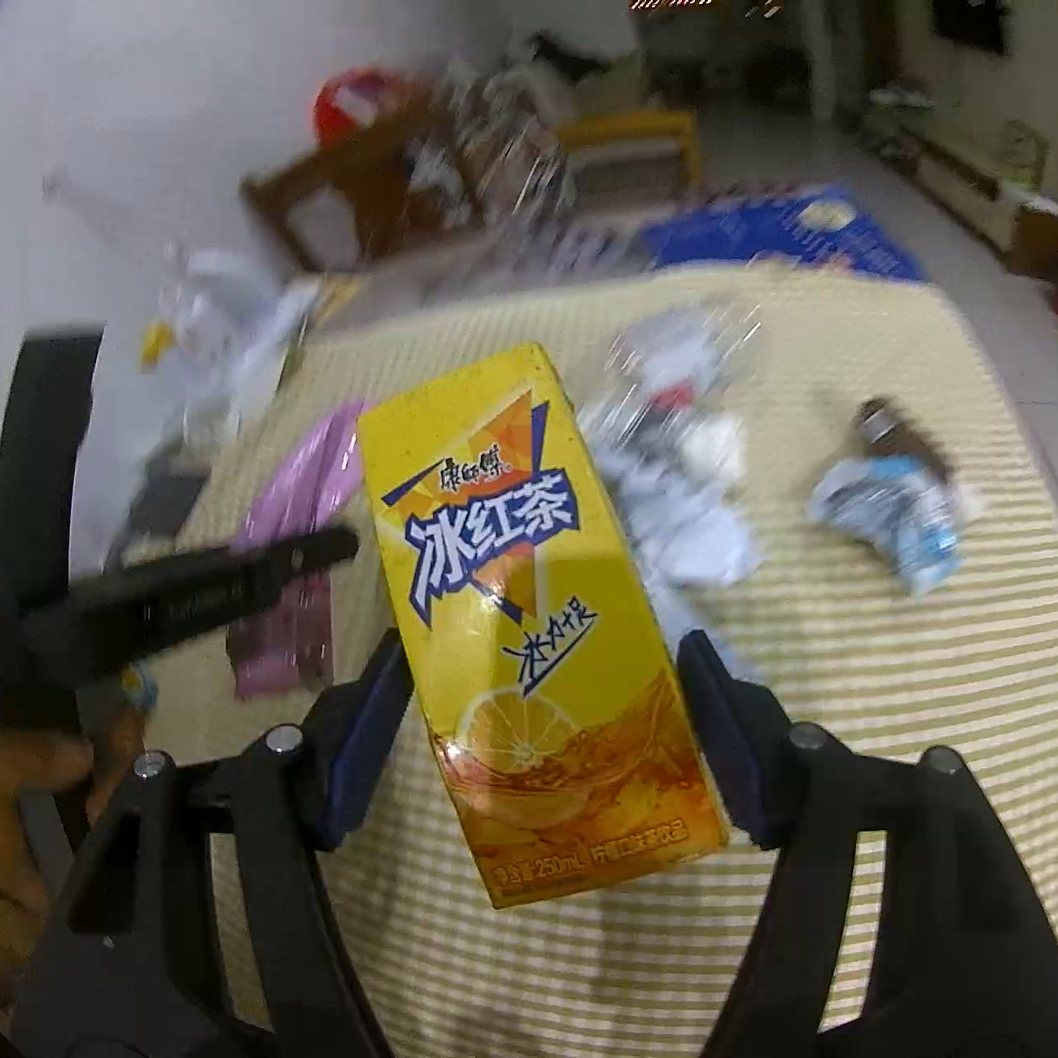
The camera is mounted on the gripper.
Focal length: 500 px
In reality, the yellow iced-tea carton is 5.6 cm wide.
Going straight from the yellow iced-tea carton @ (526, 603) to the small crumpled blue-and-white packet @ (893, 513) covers 19.5 cm.
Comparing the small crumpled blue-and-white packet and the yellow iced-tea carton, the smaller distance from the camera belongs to the yellow iced-tea carton.
